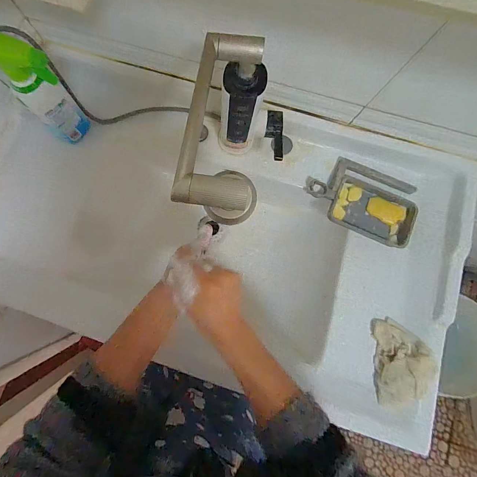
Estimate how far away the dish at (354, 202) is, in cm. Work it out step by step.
Edges: (306, 178), (414, 223)
Actual span ≈ 20.6 cm
Apparent span = √((414 - 306)² + (223 - 178)²) = 117 px
Focal length ≈ 290 px
Depth = focal length · actual span / apparent span = 290 · 20.6 / 117 = 51.1 cm
